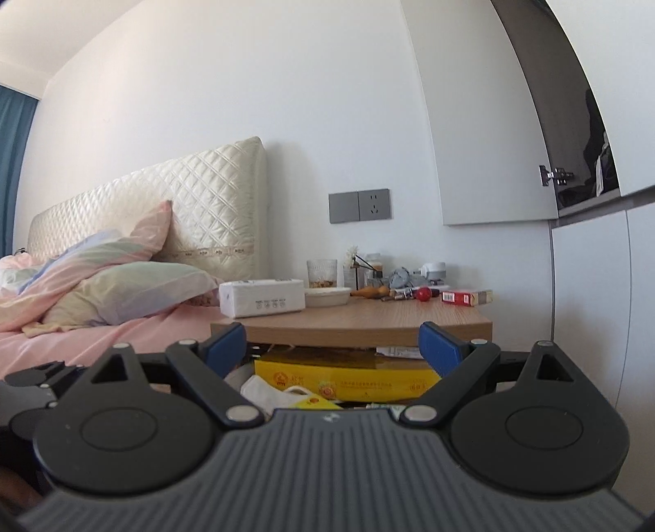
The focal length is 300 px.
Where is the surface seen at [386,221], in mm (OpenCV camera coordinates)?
(149, -88, 835)

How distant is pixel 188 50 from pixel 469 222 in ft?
4.477

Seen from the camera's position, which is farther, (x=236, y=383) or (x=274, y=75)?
(x=274, y=75)

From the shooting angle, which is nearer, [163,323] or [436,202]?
[163,323]

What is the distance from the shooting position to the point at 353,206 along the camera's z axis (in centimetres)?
85.7

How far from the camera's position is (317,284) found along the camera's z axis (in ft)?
2.478

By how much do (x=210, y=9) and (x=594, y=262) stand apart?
5.858 ft

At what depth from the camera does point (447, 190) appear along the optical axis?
0.773 meters

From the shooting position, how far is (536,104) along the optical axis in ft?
2.262

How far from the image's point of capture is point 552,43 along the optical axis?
65.1 centimetres

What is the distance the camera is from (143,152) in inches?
42.33

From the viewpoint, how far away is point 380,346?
364 millimetres

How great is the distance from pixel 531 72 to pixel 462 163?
1.430ft

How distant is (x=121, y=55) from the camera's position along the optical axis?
121.4 cm

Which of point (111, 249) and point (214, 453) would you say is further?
point (111, 249)

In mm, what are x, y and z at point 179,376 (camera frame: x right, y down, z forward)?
(-41, 33, 68)

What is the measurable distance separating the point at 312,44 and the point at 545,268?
1060 mm

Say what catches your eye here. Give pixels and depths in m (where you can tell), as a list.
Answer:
- white dish (328, 296): 0.606 m
- glass (321, 273)
- drawer (344, 381): 0.391 m
